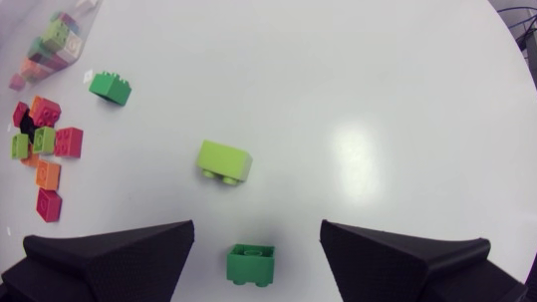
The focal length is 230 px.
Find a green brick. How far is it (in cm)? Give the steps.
Location: (223, 159)
Endpoints: (220, 174), (229, 146)
Span in pixels = √((229 - 220)² + (174 - 146)²) = 29 px
Actual span ≈ 1.9 cm
Depth = focal length × actual span / span in pixels = 230 × 1.9 / 29 = 15.1 cm
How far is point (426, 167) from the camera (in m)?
0.164
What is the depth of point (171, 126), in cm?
18.5
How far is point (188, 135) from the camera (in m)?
0.183
